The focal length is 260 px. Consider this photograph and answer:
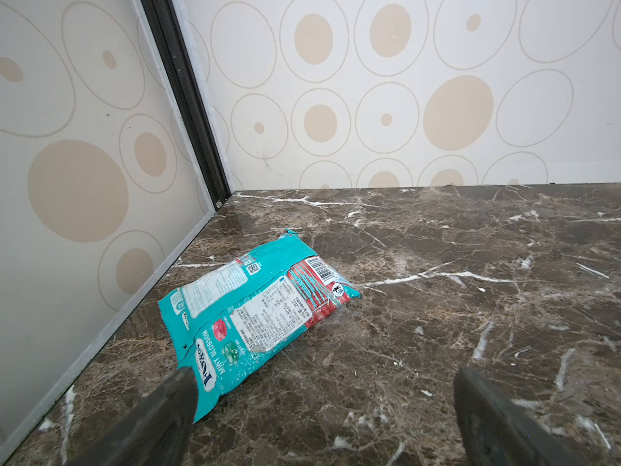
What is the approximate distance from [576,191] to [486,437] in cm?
45.9

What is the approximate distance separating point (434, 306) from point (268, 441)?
6.82 inches

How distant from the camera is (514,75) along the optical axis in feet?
1.191

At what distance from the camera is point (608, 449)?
146mm

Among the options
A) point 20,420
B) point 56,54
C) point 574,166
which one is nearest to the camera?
point 20,420

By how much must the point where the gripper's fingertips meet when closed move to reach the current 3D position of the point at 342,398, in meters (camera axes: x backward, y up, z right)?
(-0.096, -0.064, 0.018)

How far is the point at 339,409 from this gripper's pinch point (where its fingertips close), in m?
0.114

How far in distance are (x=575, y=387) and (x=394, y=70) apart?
40.1 centimetres

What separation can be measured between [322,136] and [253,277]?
0.294 m

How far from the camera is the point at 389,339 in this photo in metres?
0.223

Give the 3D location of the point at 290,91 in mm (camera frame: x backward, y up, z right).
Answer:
(-432, 218, -31)

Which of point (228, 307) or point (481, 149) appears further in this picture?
point (481, 149)

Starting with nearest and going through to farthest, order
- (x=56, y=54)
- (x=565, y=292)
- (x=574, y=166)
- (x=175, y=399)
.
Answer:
(x=175, y=399)
(x=565, y=292)
(x=56, y=54)
(x=574, y=166)

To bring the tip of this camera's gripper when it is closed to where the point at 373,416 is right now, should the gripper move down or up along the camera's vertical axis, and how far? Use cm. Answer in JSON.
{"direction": "down", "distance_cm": 6.9}

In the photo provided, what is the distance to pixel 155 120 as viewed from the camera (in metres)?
0.407

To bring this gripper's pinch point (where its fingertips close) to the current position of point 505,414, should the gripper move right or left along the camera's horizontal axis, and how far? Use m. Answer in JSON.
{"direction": "right", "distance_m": 0.047}

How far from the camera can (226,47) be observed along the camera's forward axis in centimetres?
41.7

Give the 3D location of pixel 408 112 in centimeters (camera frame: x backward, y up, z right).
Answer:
(-41.5, 18.3, 16.0)

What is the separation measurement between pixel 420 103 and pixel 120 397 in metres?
0.492

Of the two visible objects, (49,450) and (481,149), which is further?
(481,149)

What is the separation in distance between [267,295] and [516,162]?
46.1 cm

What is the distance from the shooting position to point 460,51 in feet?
1.181

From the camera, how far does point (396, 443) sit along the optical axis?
0.165 metres

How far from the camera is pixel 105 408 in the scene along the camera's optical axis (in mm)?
214

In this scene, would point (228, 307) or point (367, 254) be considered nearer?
point (228, 307)

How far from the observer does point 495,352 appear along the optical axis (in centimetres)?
20.0

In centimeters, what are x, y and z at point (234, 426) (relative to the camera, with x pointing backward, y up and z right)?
(-18.8, -12.8, -5.3)
